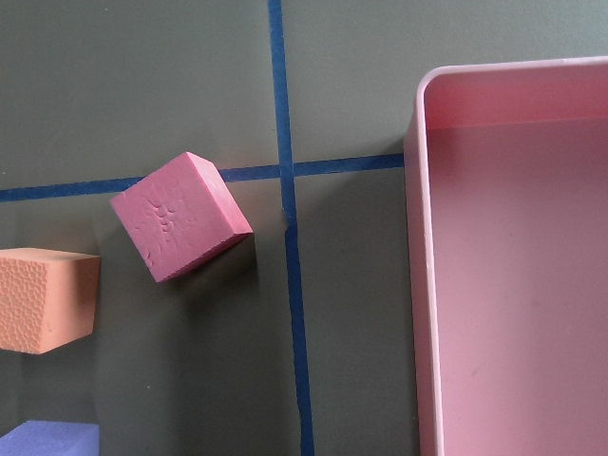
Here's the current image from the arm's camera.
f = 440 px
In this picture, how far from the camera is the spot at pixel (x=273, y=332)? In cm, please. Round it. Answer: 33 cm
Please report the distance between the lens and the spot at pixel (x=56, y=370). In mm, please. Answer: 346 mm
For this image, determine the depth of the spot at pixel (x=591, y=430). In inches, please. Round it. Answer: 12 in
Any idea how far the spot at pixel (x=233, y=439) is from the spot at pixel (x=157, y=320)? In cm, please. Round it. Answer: 11 cm
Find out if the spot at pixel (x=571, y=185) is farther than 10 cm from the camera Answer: yep
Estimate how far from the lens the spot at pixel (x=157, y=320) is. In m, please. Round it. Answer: 0.34 m
